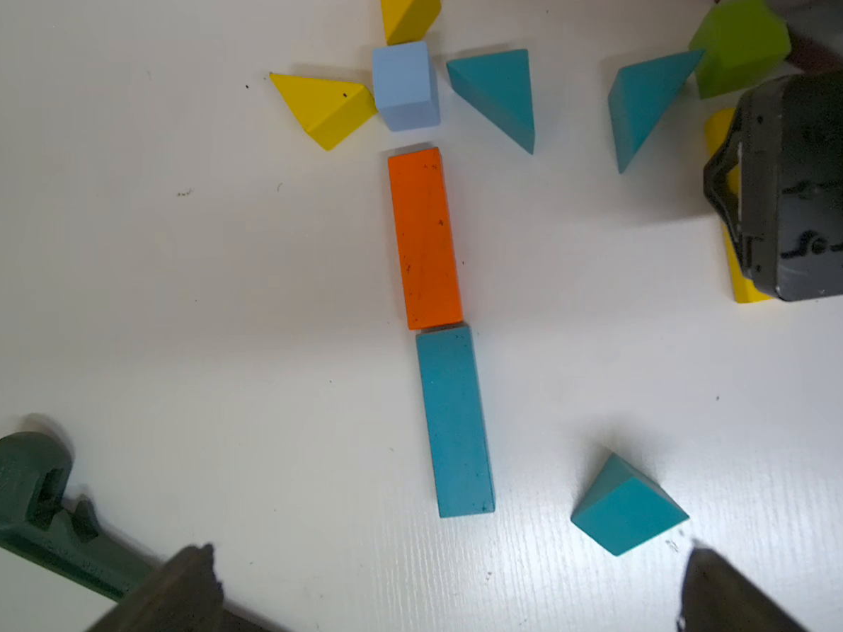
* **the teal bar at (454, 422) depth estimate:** 10 inches
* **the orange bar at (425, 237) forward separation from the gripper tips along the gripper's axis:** 7 inches
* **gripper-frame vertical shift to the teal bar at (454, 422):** down 3 inches
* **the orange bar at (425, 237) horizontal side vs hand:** left
